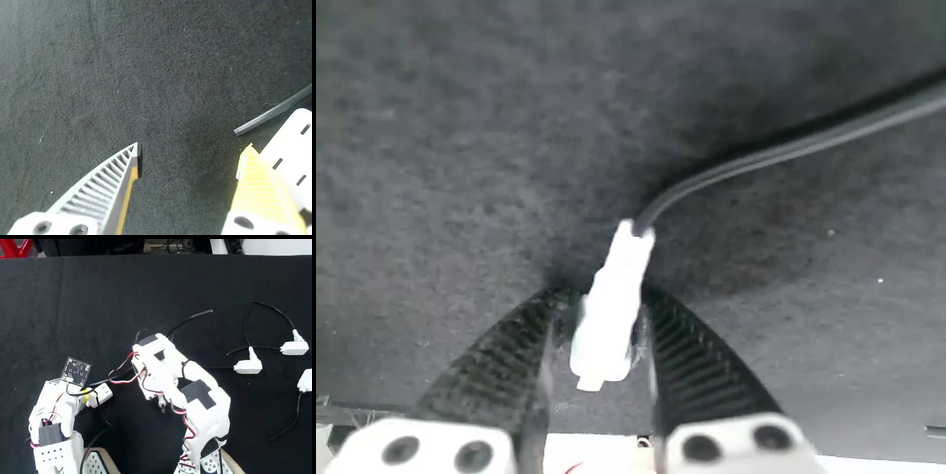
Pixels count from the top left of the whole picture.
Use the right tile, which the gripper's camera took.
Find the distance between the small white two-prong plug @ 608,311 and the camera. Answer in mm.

115 mm

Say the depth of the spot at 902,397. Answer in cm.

20.1 cm

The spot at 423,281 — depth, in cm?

11.9 cm

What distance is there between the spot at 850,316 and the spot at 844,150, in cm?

7.3 cm

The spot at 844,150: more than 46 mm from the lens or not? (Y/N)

Y

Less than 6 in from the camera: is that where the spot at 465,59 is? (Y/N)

Y

